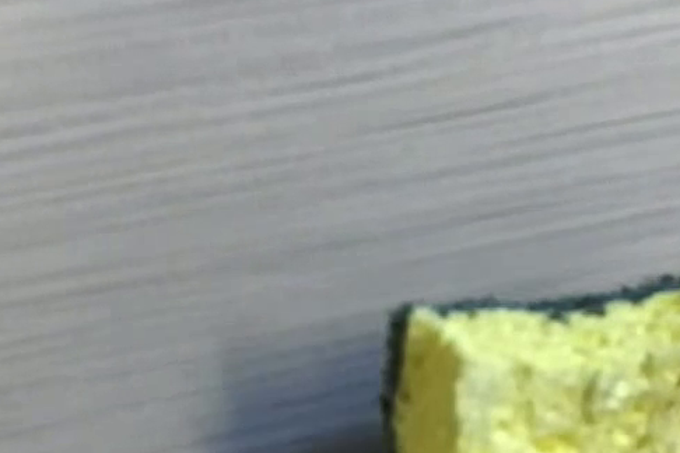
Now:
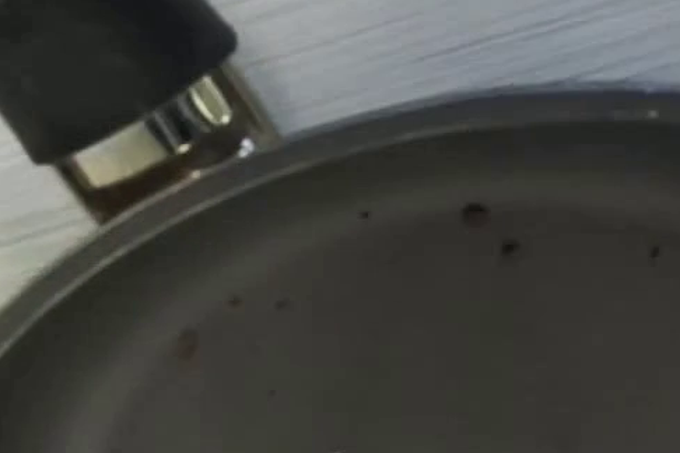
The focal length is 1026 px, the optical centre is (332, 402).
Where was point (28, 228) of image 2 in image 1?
out of view
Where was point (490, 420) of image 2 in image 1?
out of view
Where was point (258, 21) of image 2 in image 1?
out of view
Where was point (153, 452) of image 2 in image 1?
out of view
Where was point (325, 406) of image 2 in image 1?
out of view
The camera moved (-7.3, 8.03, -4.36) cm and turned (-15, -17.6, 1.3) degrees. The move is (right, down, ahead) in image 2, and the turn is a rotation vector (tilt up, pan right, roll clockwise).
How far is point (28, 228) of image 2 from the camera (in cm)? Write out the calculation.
Match in image 1: out of view, so can't triangulate
Depth ≈ 24.5 cm
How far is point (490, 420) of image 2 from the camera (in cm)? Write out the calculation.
Match in image 1: out of view, so can't triangulate
Depth ≈ 26.9 cm
